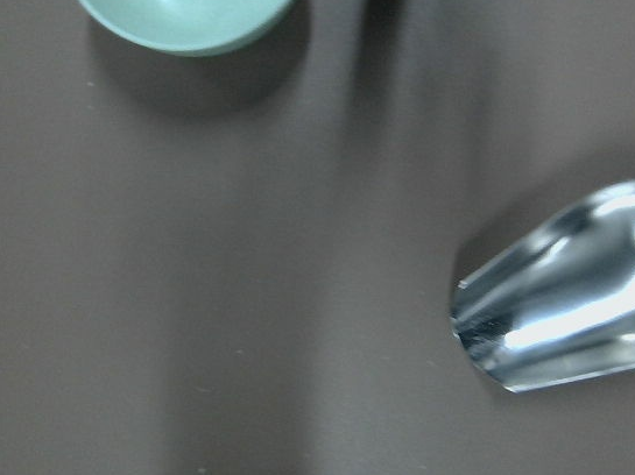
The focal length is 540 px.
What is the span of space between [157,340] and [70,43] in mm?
188

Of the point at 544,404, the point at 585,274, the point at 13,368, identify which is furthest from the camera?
the point at 13,368

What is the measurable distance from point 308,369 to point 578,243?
0.553ft

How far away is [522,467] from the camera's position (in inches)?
12.38

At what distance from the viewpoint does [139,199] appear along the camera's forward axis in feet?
1.08

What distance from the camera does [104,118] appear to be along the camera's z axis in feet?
1.09

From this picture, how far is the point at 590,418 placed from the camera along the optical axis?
0.31 metres

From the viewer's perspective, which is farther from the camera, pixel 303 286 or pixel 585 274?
pixel 303 286

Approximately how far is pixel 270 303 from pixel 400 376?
3.50 inches

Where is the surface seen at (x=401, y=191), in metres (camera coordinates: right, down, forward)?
(0.050, -0.027, 0.320)

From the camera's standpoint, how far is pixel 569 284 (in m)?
0.29

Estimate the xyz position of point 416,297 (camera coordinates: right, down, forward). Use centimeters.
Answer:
(5.9, 3.6, 31.9)

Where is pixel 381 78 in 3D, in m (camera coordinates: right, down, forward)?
(0.038, -0.095, 0.321)

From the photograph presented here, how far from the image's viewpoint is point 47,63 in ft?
1.09

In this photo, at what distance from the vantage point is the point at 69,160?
1.091 feet

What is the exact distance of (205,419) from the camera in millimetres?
326

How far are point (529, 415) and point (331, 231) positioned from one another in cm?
16.0

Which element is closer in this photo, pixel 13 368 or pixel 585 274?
pixel 585 274

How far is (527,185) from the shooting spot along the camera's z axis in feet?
1.03

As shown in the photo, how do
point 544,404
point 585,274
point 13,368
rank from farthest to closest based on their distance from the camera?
point 13,368, point 544,404, point 585,274

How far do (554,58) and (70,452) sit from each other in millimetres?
375
